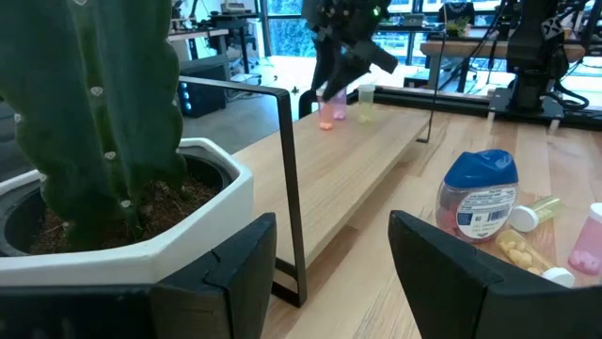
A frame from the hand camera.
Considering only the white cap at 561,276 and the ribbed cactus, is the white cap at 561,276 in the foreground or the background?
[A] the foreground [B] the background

B

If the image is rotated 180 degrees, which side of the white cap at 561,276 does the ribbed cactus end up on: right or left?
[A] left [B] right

B

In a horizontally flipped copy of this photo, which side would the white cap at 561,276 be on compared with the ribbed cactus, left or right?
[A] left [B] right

A

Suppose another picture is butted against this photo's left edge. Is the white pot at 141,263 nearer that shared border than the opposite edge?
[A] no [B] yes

B

